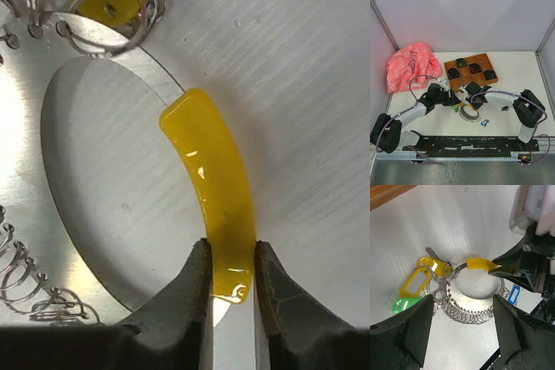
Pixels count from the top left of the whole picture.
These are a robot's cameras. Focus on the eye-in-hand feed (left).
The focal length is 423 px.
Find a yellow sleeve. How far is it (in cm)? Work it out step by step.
Location: (215, 173)
Edges: (185, 93), (248, 292)
Size in the image = sqrt((248 - 185)^2 + (292 - 93)^2) = 209 px
True size ≈ 7.1 cm
Distance from the camera = focal length * true size / size in the image = 423 * 7.1 / 209 = 14.4 cm
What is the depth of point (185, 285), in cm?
10.1
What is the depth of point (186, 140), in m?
0.128
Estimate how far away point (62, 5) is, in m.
0.121
